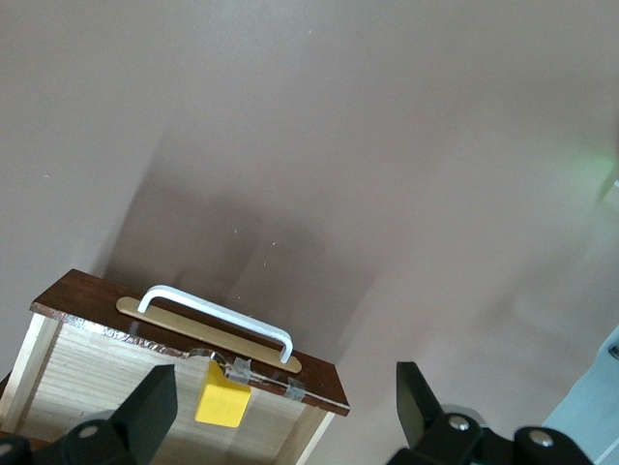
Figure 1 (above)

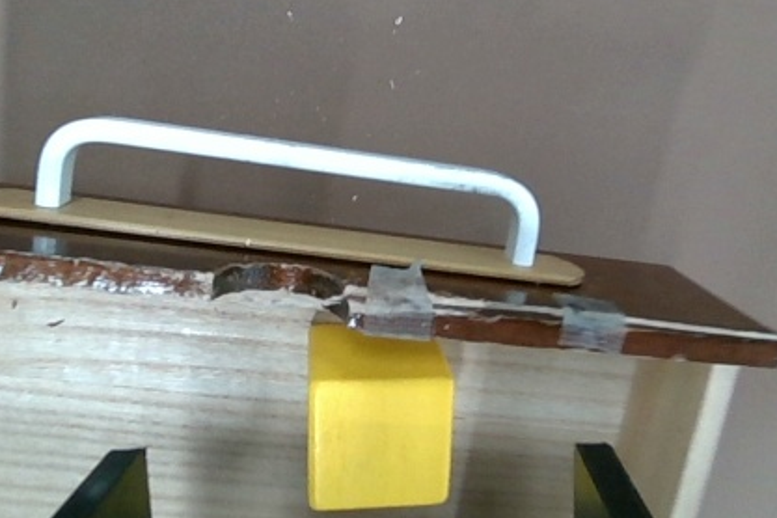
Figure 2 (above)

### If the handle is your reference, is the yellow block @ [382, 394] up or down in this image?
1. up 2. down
2. down

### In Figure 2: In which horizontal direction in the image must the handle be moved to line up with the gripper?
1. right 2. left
1. right

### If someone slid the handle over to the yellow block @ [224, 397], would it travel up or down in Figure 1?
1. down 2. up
1. down

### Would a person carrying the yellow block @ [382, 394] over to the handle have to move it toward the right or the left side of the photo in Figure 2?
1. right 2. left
2. left

